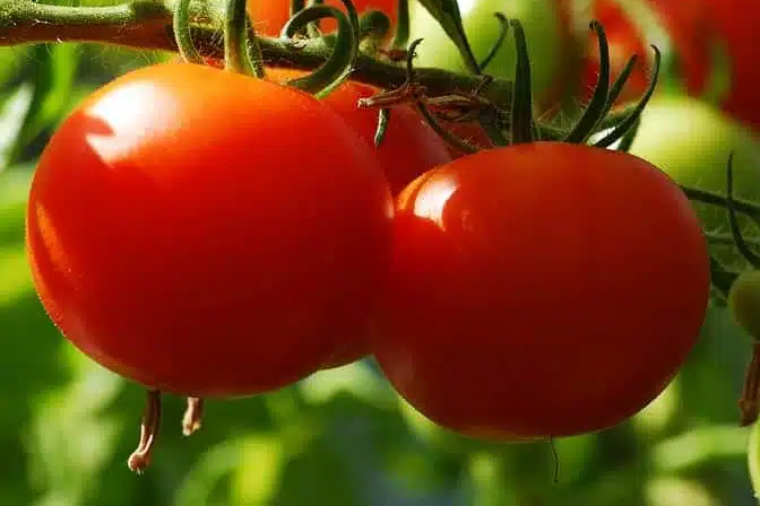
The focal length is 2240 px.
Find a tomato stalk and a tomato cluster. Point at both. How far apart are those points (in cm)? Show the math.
Tomato stalk: pixel (147, 433), depth ≈ 42.5 cm
Tomato cluster: pixel (361, 255), depth ≈ 41.3 cm
Offset in the image plane ≈ 5.4 cm
Depth offset = 42.5 - 41.3 = 1.2 cm
Distance = √(offset in the image plane² + depth offset²) = √(5.4² + 1.2²) = 5.5 cm
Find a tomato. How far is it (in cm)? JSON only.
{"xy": [206, 229], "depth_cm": 39.9}
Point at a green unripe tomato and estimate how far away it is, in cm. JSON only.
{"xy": [707, 163], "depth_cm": 59.7}
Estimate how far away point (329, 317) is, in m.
0.412
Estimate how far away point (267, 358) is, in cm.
41.0
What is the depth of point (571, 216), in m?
0.412
